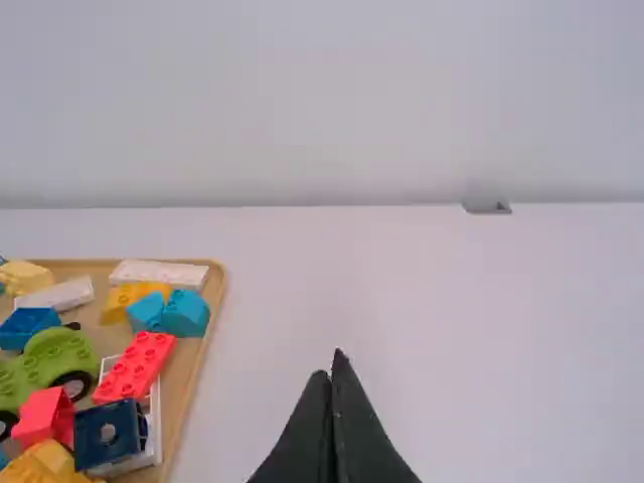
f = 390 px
[INFO] the point at (129, 87) z distance from camera (cm): 49.1
[INFO] range to the point at (17, 440) (cm): 24.4
[INFO] range to the point at (23, 312) (cm): 33.3
[INFO] the point at (196, 44) z distance from camera (cm): 46.9
[INFO] the point at (389, 298) depth value (cm): 40.1
[INFO] the point at (111, 405) z-depth (cm): 24.2
[INFO] depth of the point at (604, 292) (cm): 41.3
